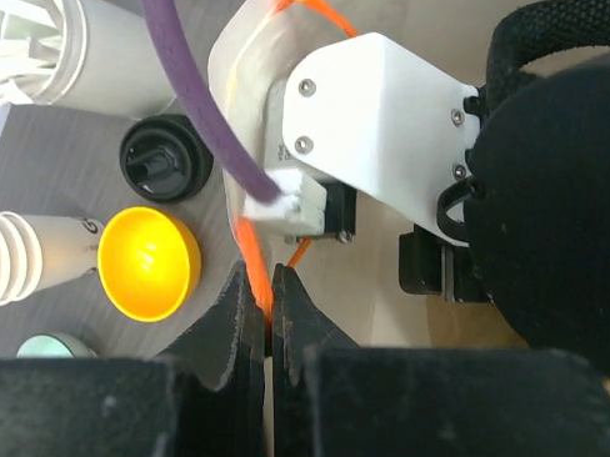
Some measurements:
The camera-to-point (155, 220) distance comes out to 47.8 centimetres.
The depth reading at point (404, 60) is 15.9 centimetres.
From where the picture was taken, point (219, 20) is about 47.9 centimetres away.
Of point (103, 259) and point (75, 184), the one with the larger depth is point (75, 184).
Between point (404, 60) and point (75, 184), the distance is 50.9 centimetres.
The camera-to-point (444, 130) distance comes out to 16.9 centimetres.
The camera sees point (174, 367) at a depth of 3.4 centimetres.
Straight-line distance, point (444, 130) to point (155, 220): 36.6 centimetres.
